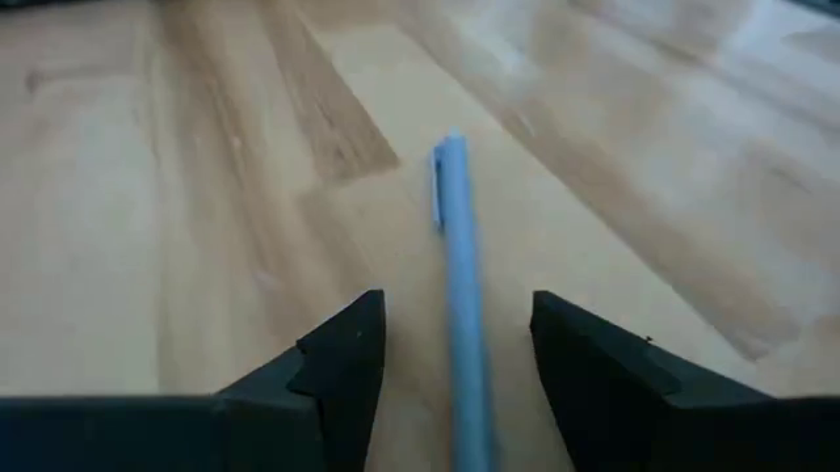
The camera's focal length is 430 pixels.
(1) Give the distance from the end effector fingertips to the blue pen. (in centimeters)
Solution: 1.3 cm
